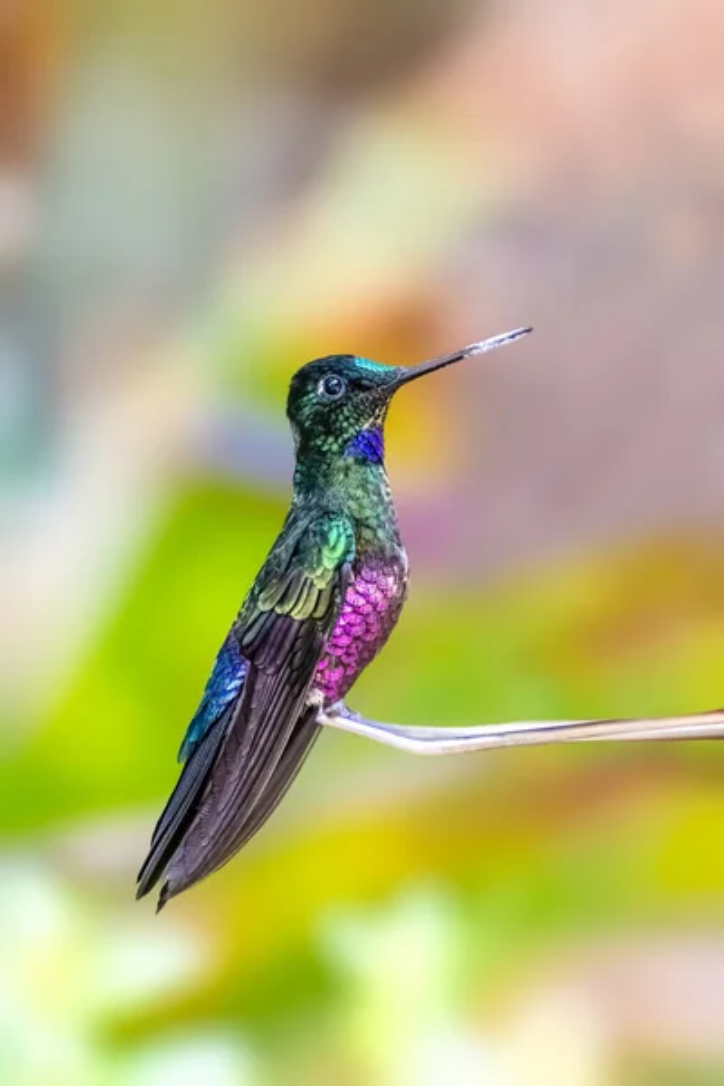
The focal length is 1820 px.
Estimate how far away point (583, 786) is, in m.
0.37
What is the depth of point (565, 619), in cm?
37.3
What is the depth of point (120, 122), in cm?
37.8
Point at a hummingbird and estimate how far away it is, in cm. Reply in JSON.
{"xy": [295, 616], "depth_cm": 32.8}
